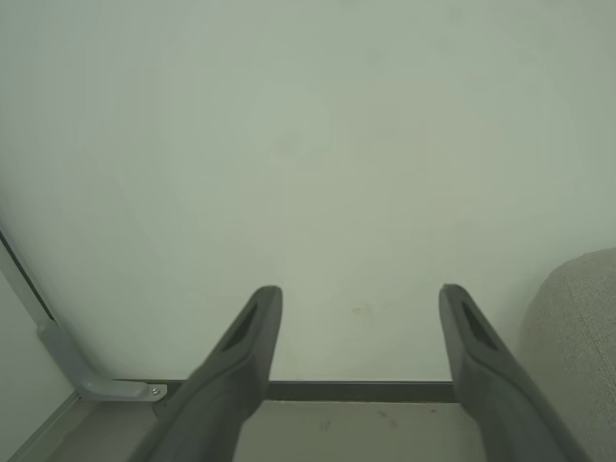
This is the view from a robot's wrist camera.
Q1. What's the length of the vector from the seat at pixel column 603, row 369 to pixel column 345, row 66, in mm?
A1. They're about 399 mm apart.

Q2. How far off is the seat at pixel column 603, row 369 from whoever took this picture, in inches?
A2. Somewhere near 10.7 in.

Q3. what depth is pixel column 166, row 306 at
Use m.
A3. Somewhere near 0.735 m.

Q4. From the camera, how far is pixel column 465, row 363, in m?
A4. About 0.081 m.

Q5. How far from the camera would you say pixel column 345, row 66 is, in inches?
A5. The camera is 18.3 in from pixel column 345, row 66.

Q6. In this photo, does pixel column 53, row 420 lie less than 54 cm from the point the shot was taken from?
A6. nope

